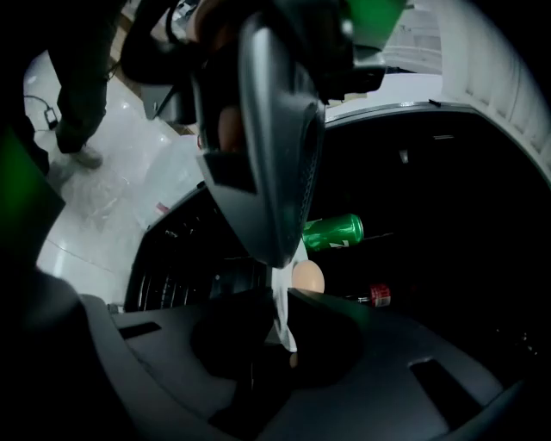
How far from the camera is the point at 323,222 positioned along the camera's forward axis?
23.6 centimetres

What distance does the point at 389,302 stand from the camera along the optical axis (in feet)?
0.629

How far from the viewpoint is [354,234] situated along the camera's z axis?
200mm

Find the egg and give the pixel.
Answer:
(308, 276)

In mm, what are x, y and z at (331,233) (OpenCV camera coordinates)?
(92, 20, 219)

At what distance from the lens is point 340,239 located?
0.695 feet

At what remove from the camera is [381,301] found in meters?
0.198

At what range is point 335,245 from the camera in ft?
0.725

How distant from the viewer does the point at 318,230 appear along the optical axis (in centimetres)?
23.4

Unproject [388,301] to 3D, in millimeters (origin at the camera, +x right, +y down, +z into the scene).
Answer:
(225, 161, 193)

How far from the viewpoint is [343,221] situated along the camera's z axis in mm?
213
